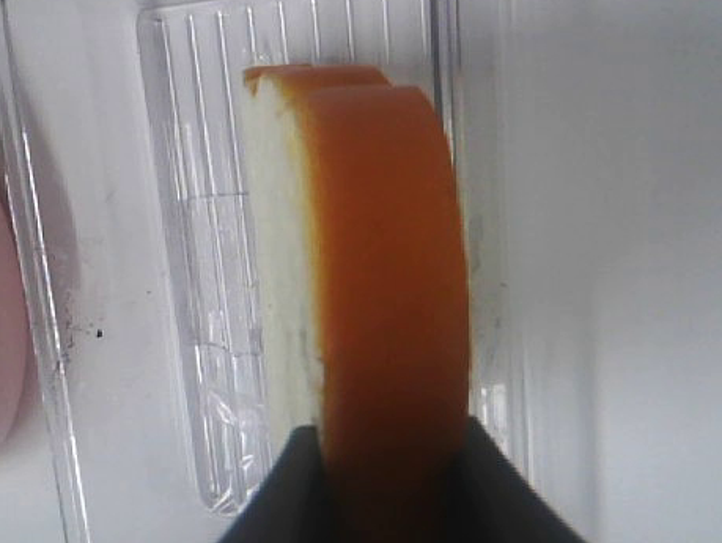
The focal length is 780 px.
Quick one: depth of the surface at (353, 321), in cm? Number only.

9.3

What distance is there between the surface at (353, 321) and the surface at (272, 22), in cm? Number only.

16.1

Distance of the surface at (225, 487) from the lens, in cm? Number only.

28.2

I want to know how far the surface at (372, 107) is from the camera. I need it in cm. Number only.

10.4

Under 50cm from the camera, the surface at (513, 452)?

Yes

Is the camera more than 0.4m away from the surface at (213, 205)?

No

